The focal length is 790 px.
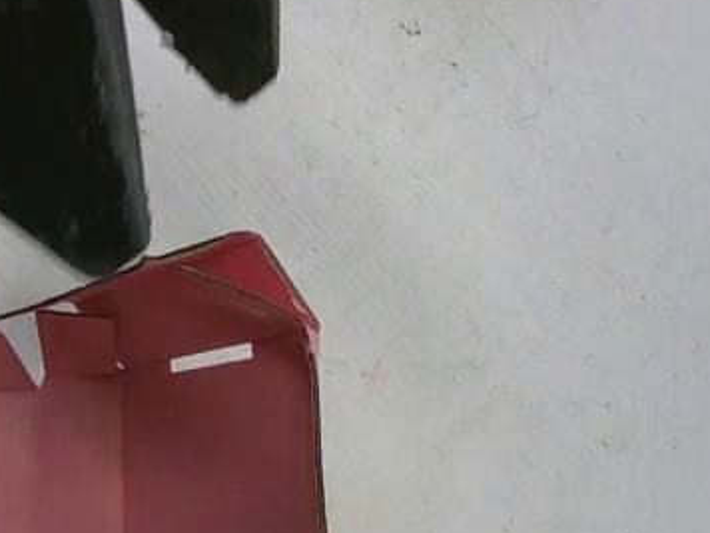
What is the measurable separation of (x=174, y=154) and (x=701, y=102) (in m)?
0.299

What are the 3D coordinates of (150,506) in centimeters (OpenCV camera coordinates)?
(-4.8, 5.7, 18.1)

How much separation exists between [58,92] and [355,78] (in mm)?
276

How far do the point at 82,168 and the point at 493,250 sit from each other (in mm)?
270

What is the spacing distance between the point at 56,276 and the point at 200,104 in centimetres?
9.3

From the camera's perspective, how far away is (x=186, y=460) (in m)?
0.173

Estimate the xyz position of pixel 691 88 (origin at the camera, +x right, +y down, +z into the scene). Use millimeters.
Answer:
(184, -97, 443)

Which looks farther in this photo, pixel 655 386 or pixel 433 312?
pixel 655 386

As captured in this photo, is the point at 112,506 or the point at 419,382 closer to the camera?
the point at 112,506

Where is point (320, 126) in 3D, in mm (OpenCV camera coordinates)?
(-15, -58, 331)

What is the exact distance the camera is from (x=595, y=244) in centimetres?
36.9

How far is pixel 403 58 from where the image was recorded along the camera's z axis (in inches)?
14.38

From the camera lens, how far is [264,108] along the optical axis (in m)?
0.323

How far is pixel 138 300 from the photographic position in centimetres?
17.0

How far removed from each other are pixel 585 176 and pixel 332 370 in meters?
0.172

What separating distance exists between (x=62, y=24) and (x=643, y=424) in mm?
317

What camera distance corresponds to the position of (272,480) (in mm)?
151

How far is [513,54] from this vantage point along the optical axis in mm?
396

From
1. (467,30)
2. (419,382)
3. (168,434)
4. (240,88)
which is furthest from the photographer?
(467,30)

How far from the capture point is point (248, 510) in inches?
6.05

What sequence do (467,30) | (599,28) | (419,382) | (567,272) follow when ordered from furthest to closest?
(599,28) > (467,30) > (567,272) > (419,382)

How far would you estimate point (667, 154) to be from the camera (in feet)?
1.361

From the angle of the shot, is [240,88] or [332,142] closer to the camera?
[240,88]
